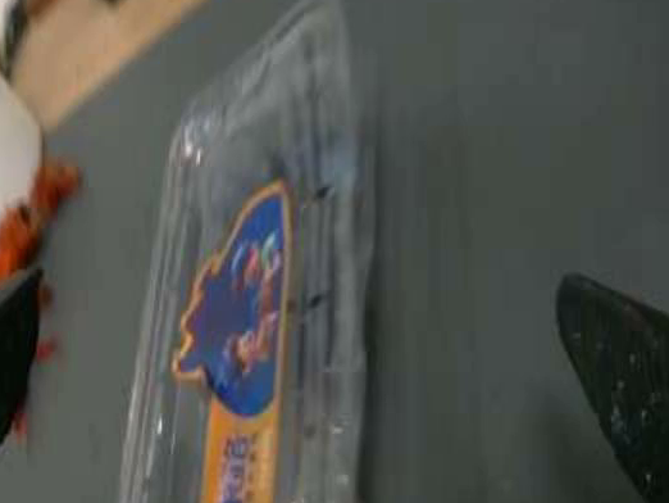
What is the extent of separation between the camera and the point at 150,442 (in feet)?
0.93

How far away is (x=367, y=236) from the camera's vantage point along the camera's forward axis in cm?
25.5

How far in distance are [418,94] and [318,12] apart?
98 mm

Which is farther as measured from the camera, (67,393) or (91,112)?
(91,112)

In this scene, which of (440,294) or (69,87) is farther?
(69,87)

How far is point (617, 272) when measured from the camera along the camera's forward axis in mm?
191

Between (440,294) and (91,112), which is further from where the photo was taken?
(91,112)

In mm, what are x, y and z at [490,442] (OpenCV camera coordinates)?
(45, 43, 192)

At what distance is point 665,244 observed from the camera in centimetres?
18.7

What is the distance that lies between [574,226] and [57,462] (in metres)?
0.27

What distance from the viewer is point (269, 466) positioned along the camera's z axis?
23.0 cm

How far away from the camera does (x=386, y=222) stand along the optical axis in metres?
0.25

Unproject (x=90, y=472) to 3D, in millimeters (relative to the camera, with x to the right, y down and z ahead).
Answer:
(-125, 85, 301)

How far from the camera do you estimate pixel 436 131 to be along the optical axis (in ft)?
0.84

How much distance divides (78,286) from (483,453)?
0.29 m

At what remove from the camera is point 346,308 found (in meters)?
0.24

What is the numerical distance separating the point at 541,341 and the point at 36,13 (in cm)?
70.5

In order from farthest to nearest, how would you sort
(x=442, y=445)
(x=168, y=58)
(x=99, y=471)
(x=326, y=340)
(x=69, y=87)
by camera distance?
(x=69, y=87)
(x=168, y=58)
(x=99, y=471)
(x=326, y=340)
(x=442, y=445)

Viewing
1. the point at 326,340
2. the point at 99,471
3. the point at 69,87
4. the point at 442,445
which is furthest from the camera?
the point at 69,87

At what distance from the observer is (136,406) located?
30.0cm

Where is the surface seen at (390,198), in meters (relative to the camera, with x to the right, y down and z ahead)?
(0.021, -0.016, 0.255)

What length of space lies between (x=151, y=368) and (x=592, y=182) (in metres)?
0.21

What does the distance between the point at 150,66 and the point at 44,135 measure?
15.6 centimetres
